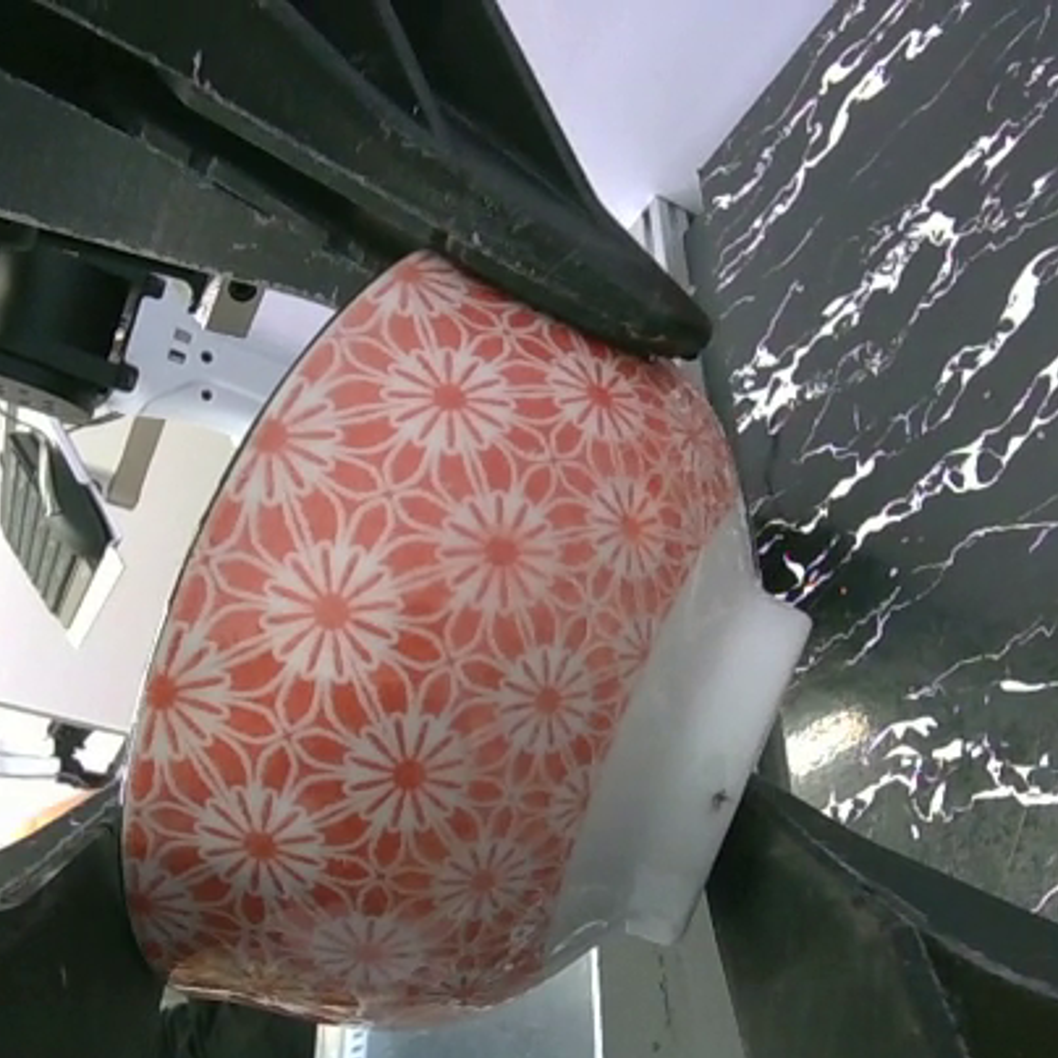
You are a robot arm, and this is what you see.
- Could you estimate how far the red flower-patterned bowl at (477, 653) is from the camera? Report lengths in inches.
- Roughly 4.0 inches
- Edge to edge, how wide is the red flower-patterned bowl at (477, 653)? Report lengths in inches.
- Roughly 2.7 inches
